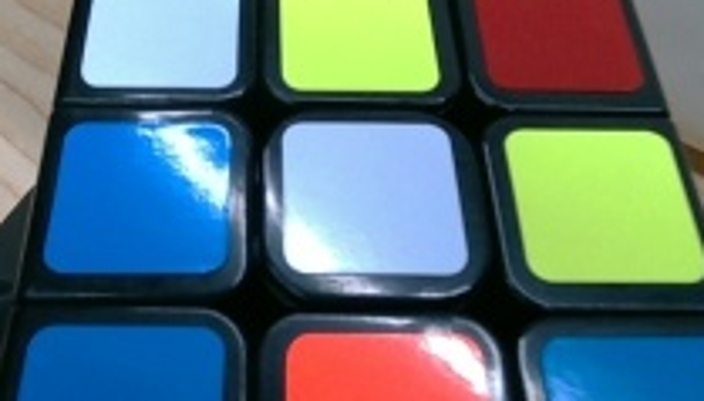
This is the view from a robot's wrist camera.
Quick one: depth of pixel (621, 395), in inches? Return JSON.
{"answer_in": 2.1}
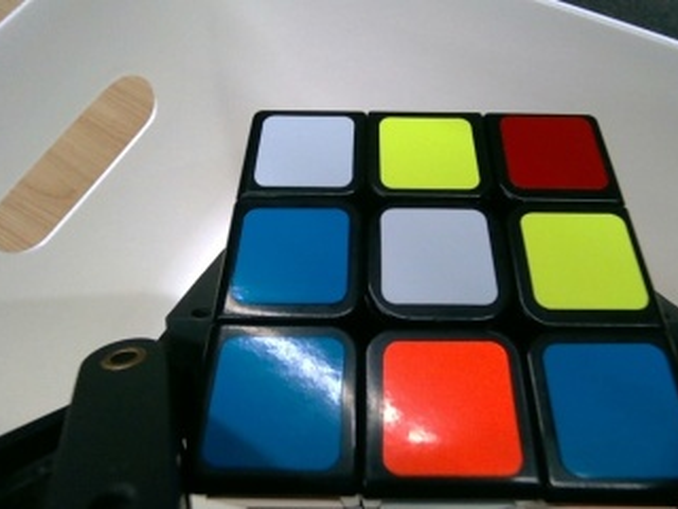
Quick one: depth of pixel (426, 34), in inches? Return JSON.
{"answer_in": 5.8}
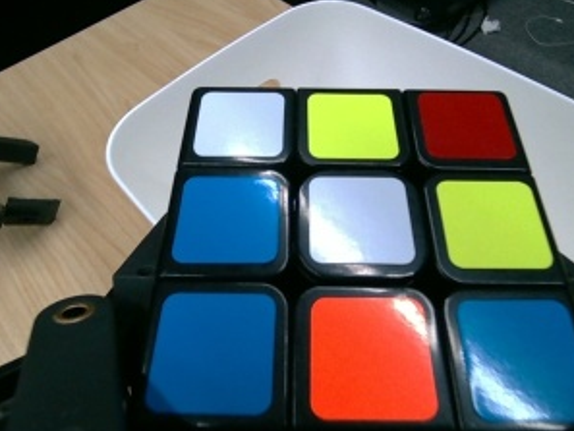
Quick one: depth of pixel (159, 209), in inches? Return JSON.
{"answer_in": 9.8}
